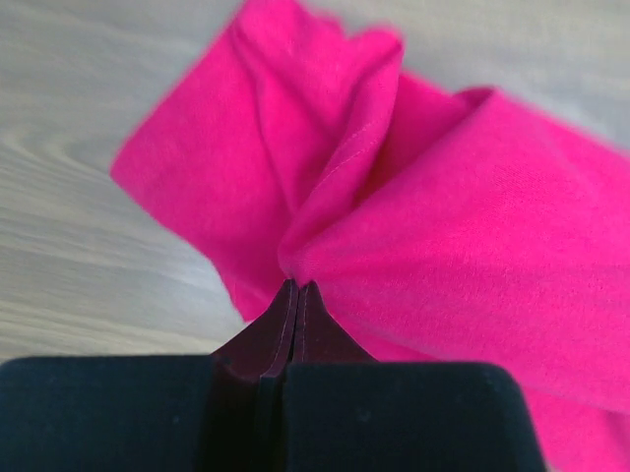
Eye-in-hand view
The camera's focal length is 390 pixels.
Tell me the distance from the camera to the spot at (321,244).
=> The distance between the lens and the spot at (321,244) is 18.2 cm.
How long would a straight line from the spot at (123,183) to the spot at (54,416) be?
=> A straight line from the spot at (123,183) to the spot at (54,416) would be 18.6 cm long.
Estimate the distance between the camera and the spot at (490,88).
=> Relative to the camera, the spot at (490,88) sits at a depth of 18.5 cm.
How far is the spot at (313,52) from me, looking through this camera?
=> The camera is separated from the spot at (313,52) by 17.6 cm.
The spot at (548,252) or the spot at (54,416), which one's closer?
=> Looking at the spot at (54,416) and the spot at (548,252), the camera sits closer to the spot at (54,416).
please estimate depth for the spot at (123,183)
=> The spot at (123,183) has a depth from the camera of 19.4 cm.
how far away is the spot at (256,350) from the camera in this shot
=> In camera coordinates, the spot at (256,350) has a depth of 8.1 cm.
